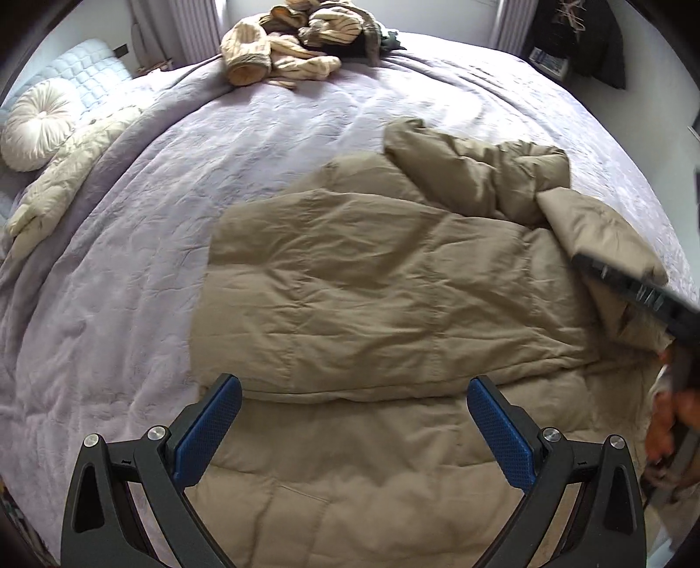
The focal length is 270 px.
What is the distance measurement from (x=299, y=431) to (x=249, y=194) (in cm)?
26.3

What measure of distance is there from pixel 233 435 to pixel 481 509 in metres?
0.169

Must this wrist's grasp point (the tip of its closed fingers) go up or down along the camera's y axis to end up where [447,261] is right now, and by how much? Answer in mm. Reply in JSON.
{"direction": "up", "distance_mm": 65}

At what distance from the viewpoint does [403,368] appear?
17.3cm

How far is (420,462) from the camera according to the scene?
0.149 metres

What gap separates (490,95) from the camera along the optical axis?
42.4 centimetres

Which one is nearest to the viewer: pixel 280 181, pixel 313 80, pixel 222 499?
pixel 222 499

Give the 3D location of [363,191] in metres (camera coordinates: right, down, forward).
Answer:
(0.010, -0.094, 0.223)

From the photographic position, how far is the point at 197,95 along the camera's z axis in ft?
1.347

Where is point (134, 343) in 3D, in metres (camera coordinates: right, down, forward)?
(-0.229, 0.047, 0.216)

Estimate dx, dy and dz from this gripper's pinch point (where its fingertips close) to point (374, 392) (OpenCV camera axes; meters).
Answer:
(0.015, 0.027, 0.041)

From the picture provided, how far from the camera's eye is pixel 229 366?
0.164 m

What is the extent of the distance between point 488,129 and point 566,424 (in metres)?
0.451

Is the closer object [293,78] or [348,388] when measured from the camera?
[348,388]

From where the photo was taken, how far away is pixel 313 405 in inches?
6.77

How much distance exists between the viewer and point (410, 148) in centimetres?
23.4

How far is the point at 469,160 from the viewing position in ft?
0.758

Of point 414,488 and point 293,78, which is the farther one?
point 293,78

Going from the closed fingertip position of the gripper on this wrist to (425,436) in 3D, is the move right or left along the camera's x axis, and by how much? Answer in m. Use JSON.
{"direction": "right", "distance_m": 0.049}

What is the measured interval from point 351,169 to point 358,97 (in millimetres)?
293

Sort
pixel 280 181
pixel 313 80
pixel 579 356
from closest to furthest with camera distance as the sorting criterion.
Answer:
pixel 579 356 < pixel 280 181 < pixel 313 80

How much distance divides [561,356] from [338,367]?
18.5 centimetres

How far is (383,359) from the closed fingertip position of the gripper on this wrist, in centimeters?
4.8

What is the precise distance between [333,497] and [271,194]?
300 mm

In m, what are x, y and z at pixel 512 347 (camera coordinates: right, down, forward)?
(0.121, 0.037, 0.178)

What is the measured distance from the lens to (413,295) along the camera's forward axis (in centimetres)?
19.2

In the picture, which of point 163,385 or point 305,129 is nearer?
point 163,385
